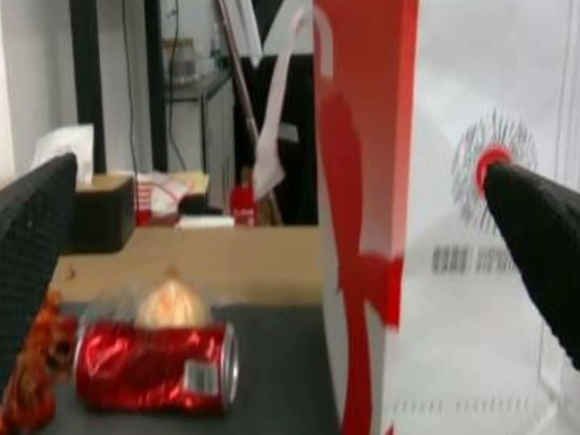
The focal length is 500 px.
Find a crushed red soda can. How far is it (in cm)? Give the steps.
Position in the image: (131, 368)
Edges: (74, 363), (238, 368)
Apparent size = sqrt((238 - 74)^2 + (368 - 363)^2) = 164 px
True size: about 14.5 cm
Depth = focal length * true size / apparent size = 500 * 14.5 / 164 = 44.2 cm
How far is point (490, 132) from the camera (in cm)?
24.4
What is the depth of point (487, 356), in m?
0.259
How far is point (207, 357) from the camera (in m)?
0.432
